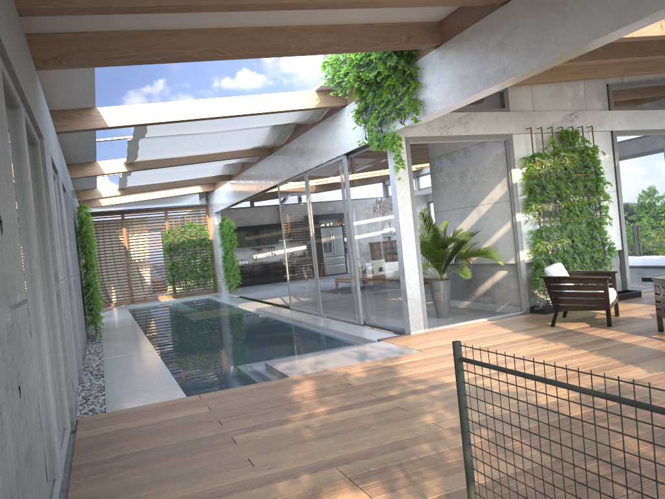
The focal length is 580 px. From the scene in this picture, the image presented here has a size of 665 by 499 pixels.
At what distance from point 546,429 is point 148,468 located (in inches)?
102

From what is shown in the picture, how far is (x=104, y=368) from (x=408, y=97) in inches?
207

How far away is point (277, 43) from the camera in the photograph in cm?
571

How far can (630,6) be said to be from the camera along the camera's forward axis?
420cm

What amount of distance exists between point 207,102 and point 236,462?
565 cm

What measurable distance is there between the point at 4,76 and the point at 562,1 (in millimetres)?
4190

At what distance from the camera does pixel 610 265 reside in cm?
891

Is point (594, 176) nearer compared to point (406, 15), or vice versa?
point (406, 15)

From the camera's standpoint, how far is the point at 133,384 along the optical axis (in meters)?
6.45

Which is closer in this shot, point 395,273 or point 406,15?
point 406,15

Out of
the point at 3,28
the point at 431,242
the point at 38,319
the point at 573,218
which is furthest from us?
the point at 573,218

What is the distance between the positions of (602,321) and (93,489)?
20.1 feet

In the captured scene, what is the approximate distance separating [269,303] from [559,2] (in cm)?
1073

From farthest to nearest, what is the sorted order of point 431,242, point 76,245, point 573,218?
point 76,245 > point 573,218 > point 431,242

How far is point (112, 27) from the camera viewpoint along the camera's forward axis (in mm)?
5057

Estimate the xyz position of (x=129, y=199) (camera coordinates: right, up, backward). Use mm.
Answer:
(-6310, 1545, -17905)

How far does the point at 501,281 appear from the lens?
8364 millimetres

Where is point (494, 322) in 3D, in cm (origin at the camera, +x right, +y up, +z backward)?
(225, -101, -799)

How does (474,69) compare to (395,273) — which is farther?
(395,273)

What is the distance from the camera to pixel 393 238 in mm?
8109

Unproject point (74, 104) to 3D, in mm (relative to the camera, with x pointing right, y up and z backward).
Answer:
(-3243, 1815, -7234)

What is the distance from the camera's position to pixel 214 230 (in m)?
19.6

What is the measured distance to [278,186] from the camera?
41.0 ft
